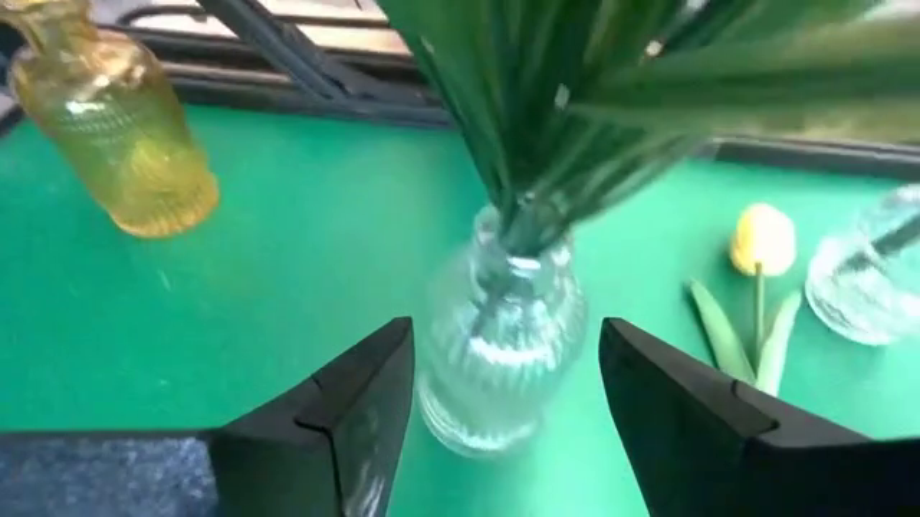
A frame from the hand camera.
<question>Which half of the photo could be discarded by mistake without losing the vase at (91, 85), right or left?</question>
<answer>Right.</answer>
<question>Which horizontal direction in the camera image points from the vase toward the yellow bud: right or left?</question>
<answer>Right.</answer>
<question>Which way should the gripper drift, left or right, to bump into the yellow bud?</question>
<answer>Right.</answer>
